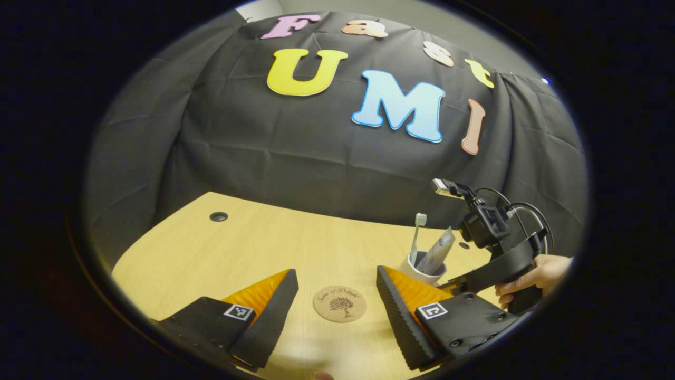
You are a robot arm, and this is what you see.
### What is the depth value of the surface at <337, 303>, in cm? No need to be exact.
about 24 centimeters

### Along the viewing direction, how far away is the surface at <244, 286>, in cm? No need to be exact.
about 23 centimeters

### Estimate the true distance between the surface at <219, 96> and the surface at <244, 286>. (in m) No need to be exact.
about 0.85 meters

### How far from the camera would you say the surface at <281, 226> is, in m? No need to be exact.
about 0.48 meters

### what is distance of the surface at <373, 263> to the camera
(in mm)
about 388 millimeters

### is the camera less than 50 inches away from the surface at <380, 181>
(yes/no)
yes

